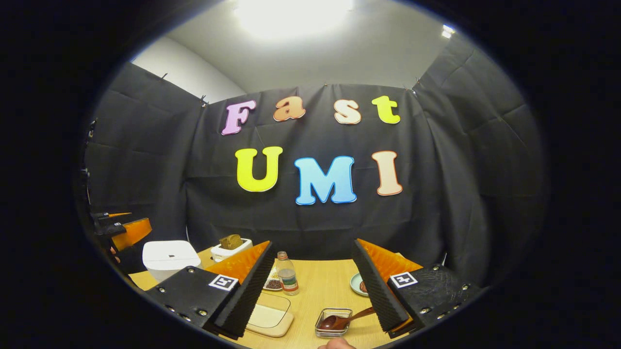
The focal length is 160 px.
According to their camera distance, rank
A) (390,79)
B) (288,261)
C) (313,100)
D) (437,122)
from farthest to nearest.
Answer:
(390,79) → (313,100) → (437,122) → (288,261)

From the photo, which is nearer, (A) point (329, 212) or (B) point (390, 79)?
(A) point (329, 212)

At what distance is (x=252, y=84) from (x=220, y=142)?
211.8 cm

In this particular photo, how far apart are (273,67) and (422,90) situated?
218.2 centimetres

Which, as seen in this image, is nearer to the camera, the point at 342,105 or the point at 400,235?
the point at 400,235

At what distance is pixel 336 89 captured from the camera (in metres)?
0.951

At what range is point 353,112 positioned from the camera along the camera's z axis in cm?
89.5

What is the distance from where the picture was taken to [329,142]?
88.1 cm

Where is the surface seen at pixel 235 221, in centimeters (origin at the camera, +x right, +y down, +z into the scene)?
(-48.8, 32.8, 87.8)

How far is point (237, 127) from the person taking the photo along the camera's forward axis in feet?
3.149

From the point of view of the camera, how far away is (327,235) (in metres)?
0.791

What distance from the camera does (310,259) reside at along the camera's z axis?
77.9cm

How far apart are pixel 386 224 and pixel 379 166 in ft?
1.201

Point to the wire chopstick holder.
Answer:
[333,334]

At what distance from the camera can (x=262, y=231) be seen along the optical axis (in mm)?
848

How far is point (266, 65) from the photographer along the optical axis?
5.783ft

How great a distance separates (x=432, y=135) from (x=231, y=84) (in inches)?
115.39

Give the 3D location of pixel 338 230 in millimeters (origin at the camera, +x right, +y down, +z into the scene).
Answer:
(144, 331, 787)
